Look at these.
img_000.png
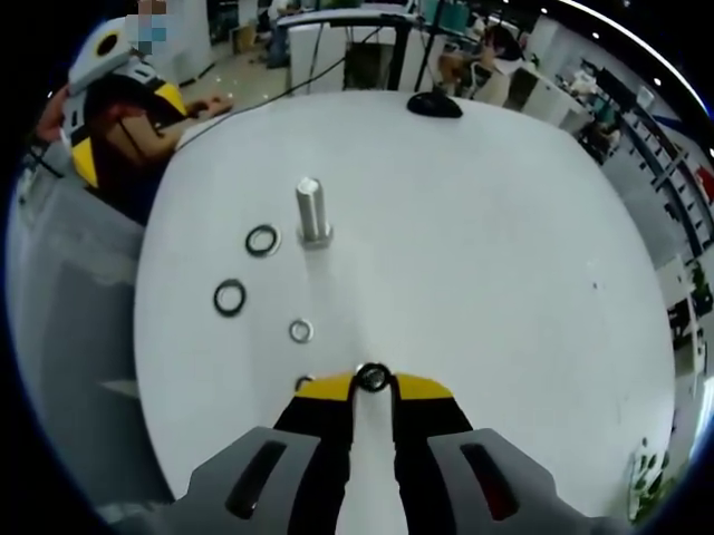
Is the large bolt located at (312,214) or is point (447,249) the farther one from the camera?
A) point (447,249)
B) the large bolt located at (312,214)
A)
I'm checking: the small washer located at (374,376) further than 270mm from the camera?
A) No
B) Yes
A)
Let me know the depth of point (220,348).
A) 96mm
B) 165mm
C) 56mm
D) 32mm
B)
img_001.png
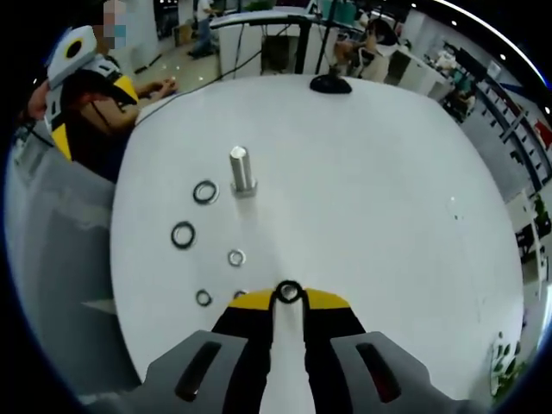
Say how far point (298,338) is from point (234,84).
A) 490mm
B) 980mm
A)
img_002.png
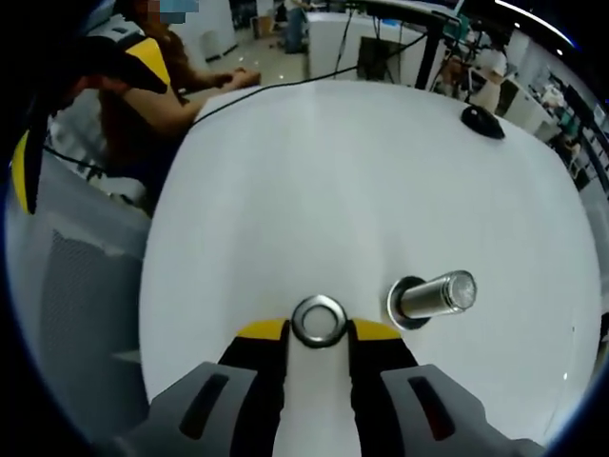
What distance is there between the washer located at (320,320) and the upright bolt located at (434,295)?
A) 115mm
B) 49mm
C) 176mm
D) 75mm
D)
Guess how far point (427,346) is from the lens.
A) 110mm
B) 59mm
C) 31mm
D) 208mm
A)
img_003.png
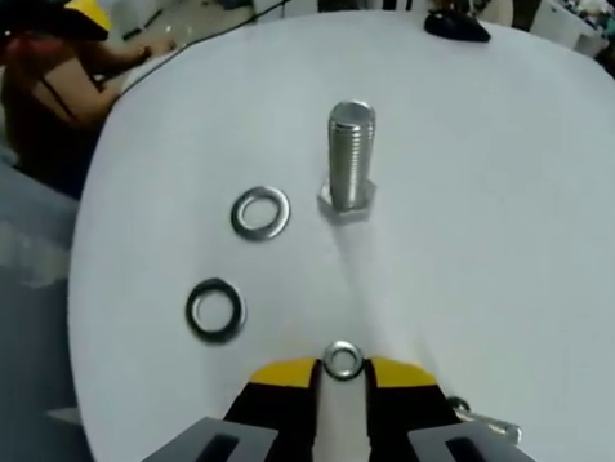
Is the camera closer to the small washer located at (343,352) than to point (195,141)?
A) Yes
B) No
A)
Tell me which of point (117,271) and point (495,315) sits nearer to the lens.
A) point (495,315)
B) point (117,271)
A)
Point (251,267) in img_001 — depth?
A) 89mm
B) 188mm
B)
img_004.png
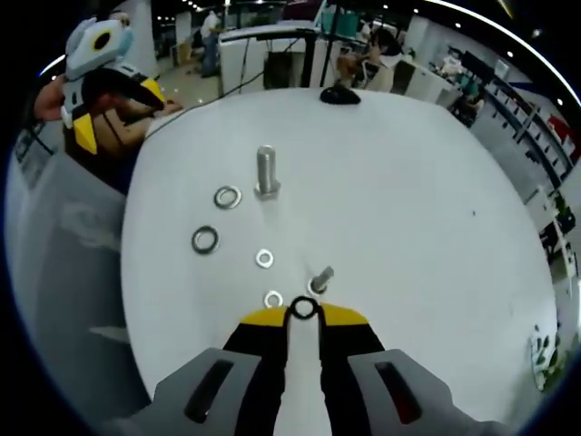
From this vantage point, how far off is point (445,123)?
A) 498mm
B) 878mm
A)
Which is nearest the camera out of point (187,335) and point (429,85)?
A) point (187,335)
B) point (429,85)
A)
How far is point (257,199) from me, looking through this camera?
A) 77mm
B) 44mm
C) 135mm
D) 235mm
D)
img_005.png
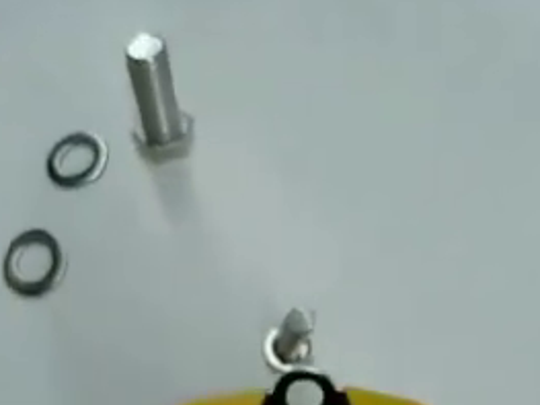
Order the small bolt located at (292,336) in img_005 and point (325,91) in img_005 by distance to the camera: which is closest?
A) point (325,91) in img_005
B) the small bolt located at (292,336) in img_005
B)
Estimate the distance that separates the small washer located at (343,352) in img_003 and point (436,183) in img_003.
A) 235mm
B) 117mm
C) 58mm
B)
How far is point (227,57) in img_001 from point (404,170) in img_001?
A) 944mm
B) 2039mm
B)
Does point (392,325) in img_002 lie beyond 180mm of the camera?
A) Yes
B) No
B)
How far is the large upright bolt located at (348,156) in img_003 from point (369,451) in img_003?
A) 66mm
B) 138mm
B)
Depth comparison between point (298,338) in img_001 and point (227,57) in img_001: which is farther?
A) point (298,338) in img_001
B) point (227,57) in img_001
B)
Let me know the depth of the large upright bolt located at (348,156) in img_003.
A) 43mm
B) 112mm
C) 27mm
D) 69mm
B)
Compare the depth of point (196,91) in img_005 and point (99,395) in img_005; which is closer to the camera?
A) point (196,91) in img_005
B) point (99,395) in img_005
B)
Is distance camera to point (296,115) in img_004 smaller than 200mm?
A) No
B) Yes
A)
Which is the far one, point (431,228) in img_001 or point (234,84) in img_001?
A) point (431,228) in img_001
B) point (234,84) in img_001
B)
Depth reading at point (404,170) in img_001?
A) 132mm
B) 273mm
B)
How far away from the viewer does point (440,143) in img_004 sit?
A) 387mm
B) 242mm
A)
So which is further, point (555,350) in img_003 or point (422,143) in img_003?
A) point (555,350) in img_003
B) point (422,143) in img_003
B)
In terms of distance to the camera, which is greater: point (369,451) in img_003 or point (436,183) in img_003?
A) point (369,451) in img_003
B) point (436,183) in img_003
B)
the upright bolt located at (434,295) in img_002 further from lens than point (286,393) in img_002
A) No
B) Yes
A)
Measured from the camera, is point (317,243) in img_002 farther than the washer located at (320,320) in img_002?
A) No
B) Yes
B)
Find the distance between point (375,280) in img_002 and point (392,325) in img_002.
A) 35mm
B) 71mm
A)
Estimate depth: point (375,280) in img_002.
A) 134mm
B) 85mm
A)
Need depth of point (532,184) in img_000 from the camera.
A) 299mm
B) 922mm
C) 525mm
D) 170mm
A)
